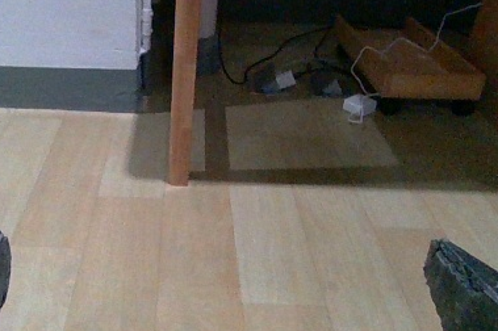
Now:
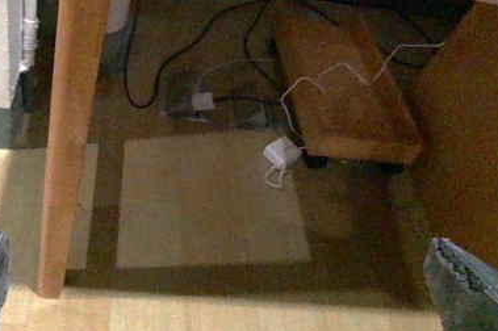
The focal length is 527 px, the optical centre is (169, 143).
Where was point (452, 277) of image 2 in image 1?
on the gripper
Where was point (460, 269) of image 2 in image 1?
on the gripper
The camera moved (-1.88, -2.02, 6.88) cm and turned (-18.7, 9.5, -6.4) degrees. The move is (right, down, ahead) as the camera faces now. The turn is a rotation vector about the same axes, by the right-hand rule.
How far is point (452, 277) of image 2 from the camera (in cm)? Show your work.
Match in image 1: it moves with the camera, so can't triangulate
Depth by eye ≈ 9.3 cm
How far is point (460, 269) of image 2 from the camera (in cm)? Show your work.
Match in image 1: it moves with the camera, so can't triangulate
Depth by eye ≈ 9.1 cm
